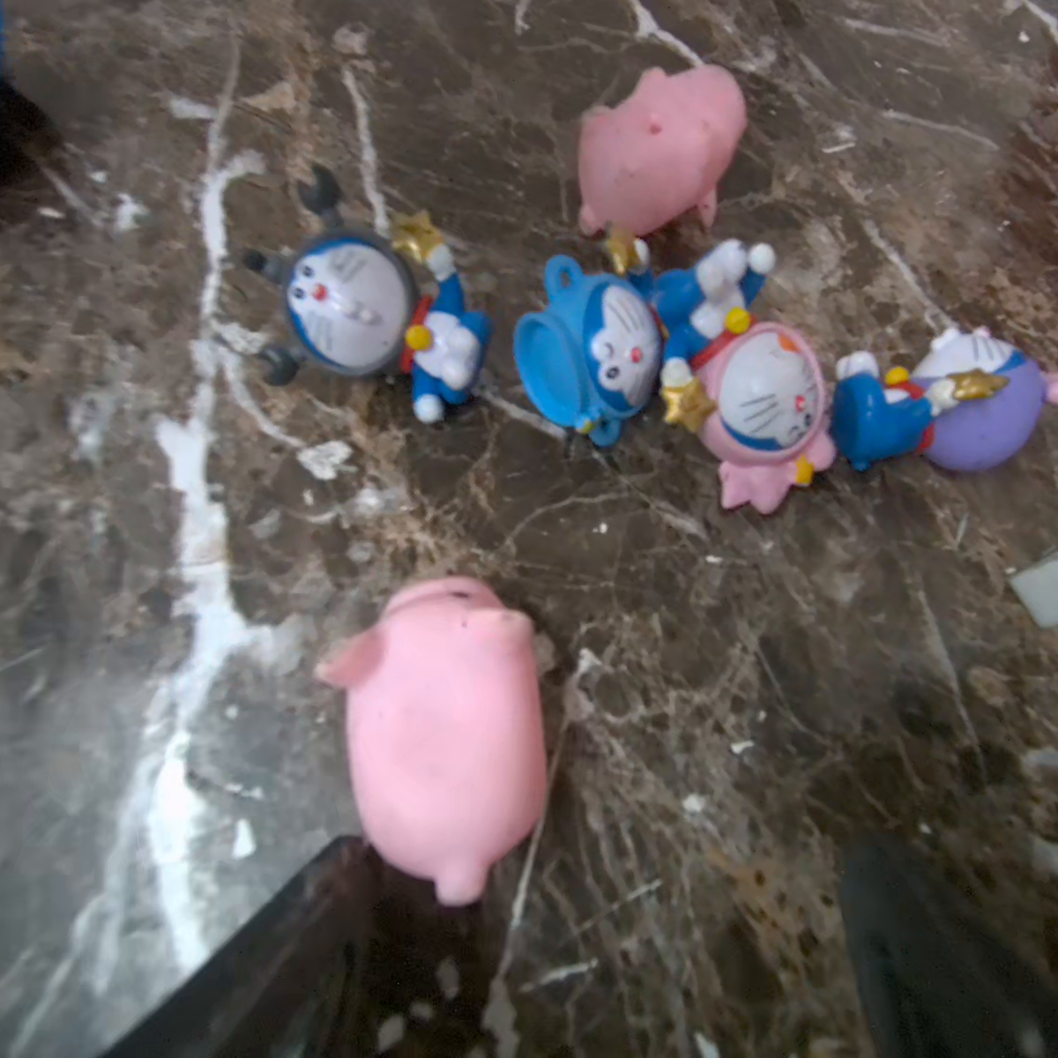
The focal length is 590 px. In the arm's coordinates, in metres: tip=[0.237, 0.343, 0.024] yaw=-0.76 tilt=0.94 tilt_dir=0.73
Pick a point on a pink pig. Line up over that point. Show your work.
Pink pig: at (435, 677)
Going straight down, the gripper lands at: (608, 860)
Error right in the picture ≈ -0.030 m
Error up in the picture ≈ 0.024 m
Picture right, in the arm's axes = (cos(yaw), sin(yaw)) = (cos(-0.76), sin(-0.76)) = (0.725, -0.689)
Picture up, in the arm's axes = (-sin(yaw), cos(yaw)) = (0.689, 0.725)
Move = error right × picture right + error up × picture up = -0.030 × (0.725, -0.689) + 0.024 × (0.689, 0.725) = (-0.005, 0.038) m
New position = tip + move = (0.237, 0.343) + (-0.005, 0.038) = (0.232, 0.381) m
Distance to move = √((-0.005)² + 0.038²) = 0.038 m
Lined up to begin with (within 0.02 m)? 0.038 ≥ 0.02, so no
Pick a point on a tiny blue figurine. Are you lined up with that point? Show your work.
Tiny blue figurine: at (360, 314)
Going straight down, the gripper lands at: (608, 860)
Error right in the picture ≈ -0.055 m
Error up in the picture ≈ 0.091 m
Picture right, in the arm's axes = (cos(yaw), sin(yaw)) = (cos(-0.76), sin(-0.76)) = (0.725, -0.689)
Picture up, in the arm's axes = (-sin(yaw), cos(yaw)) = (0.689, 0.725)
Move = error right × picture right + error up × picture up = -0.055 × (0.725, -0.689) + 0.091 × (0.689, 0.725) = (0.023, 0.104) m
New position = tip + move = (0.237, 0.343) + (0.023, 0.104) = (0.260, 0.447) m
Distance to move = √(0.023² + 0.104²) = 0.107 m
Lined up (within 0.02 m)? 0.107 ≥ 0.02, so no
